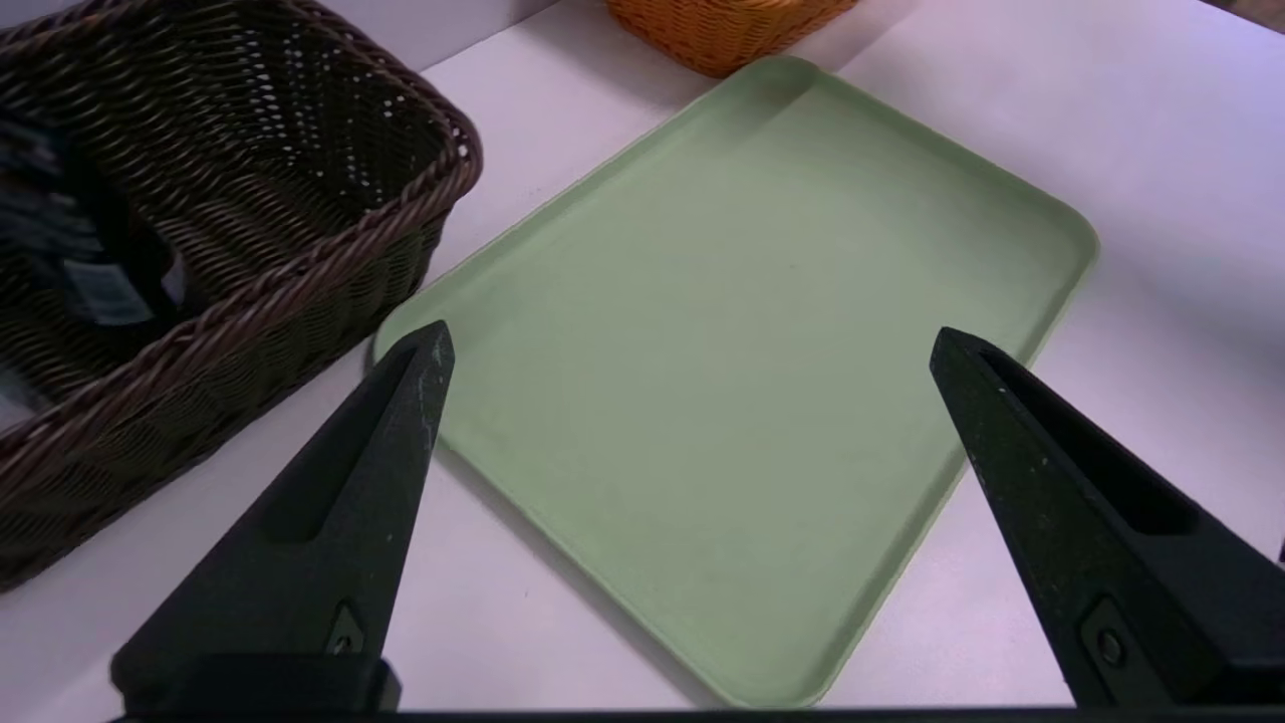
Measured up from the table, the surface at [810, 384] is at 0.0 cm.
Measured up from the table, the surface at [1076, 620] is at 21.0 cm.
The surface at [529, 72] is 0.0 cm above the table.
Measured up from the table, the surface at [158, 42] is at 9.8 cm.
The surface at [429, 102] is 10.3 cm above the table.
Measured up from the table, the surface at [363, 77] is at 9.6 cm.
